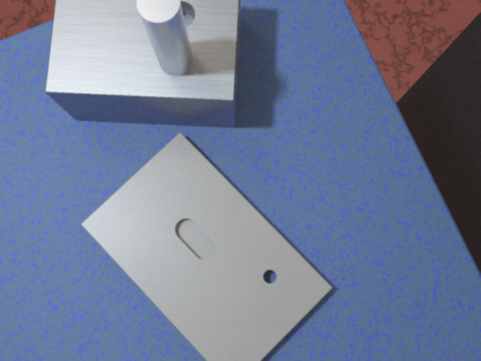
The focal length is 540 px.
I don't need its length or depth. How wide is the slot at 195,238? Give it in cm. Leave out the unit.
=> 1.3
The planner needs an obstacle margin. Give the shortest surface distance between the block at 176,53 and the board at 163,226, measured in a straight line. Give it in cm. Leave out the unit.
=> 0.7
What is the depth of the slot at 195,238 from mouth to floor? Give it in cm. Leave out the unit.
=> 0.5
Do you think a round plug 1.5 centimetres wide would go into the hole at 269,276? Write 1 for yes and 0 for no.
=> 0
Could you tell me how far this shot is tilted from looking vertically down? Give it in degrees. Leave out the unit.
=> 10
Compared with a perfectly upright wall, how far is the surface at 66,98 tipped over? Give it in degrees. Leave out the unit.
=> 0
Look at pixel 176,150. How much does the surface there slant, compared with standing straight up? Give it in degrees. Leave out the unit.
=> 90
